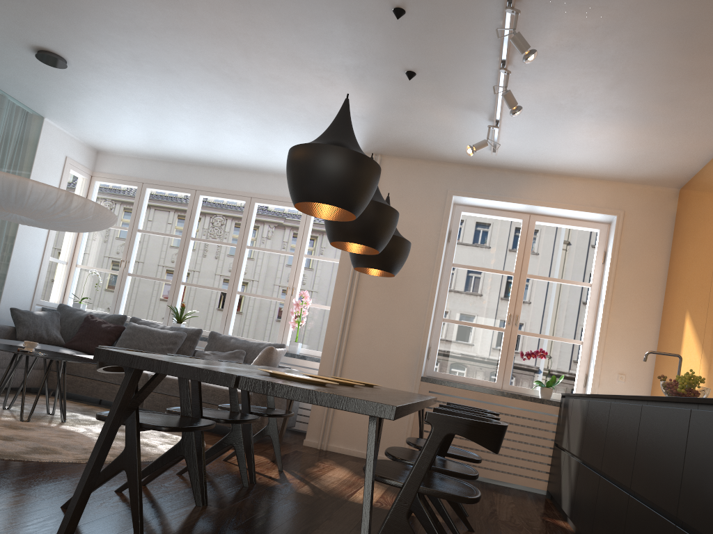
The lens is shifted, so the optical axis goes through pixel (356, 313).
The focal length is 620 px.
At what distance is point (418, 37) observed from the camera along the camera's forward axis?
3695 mm

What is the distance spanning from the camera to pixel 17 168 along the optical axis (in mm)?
6302

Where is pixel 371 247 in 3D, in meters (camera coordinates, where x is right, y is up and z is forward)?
(0.08, 0.35, 3.24)

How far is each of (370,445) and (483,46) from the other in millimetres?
2681

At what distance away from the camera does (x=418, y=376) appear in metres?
5.49

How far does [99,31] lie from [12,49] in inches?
43.3

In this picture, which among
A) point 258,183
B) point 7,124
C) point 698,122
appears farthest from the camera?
point 258,183

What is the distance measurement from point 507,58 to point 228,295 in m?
4.22

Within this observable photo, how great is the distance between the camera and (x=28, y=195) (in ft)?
14.1

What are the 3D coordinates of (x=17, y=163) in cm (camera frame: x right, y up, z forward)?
(-346, 153, 629)

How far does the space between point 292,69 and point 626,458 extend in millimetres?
3346

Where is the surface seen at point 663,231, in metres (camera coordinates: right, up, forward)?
(2.63, 0.70, 5.28)

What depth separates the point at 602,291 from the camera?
17.8 feet

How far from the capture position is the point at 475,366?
55.1 m

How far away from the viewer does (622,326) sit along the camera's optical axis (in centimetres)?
524

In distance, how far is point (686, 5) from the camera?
2.98 meters

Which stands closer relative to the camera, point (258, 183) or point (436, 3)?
point (436, 3)

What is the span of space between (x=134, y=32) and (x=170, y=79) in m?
0.68

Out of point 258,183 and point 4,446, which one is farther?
point 258,183

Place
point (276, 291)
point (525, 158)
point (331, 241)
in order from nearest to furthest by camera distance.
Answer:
point (331, 241), point (525, 158), point (276, 291)

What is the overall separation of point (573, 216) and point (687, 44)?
2.39 m

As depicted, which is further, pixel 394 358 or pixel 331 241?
pixel 394 358

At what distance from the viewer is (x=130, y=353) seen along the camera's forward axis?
219cm
